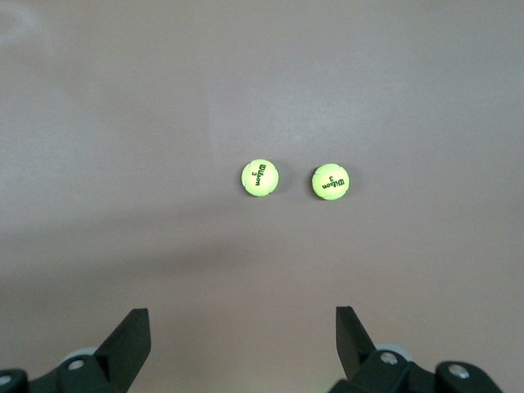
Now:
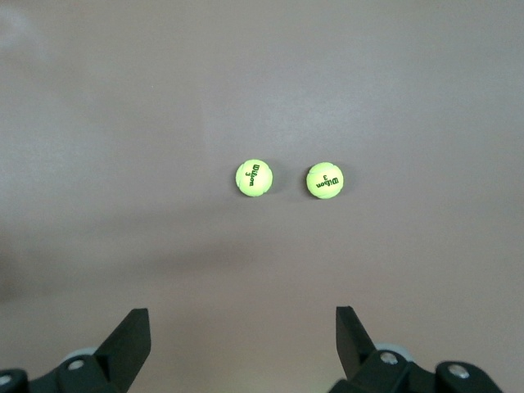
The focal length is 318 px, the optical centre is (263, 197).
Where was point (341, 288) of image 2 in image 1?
[344, 289]
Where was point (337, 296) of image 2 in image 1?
[339, 297]
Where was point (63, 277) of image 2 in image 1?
[66, 273]
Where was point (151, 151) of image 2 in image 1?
[158, 148]
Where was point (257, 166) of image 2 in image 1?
[263, 166]
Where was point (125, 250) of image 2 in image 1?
[129, 248]
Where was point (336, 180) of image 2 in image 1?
[342, 181]
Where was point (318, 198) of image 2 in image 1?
[323, 199]
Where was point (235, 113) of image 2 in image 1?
[242, 112]
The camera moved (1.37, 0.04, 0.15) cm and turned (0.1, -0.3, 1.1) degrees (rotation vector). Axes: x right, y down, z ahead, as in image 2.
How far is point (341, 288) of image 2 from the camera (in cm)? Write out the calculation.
Same point in image 1: (344, 289)
Lens distortion: small
With the camera's turn undone = (344, 289) rotated by (-0.1, 0.3, -1.1) degrees = (348, 288)
Disparity in x = 348 - 341 = 7 px, too small to triangulate
Depth by eye: about 66.4 cm
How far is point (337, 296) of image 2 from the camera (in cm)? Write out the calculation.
Same point in image 1: (339, 297)
Lens distortion: small
With the camera's turn undone = (339, 297) rotated by (-0.1, 0.3, -1.1) degrees = (343, 296)
Disparity in x = 343 - 337 = 6 px, too small to triangulate
Depth by eye: about 66.7 cm
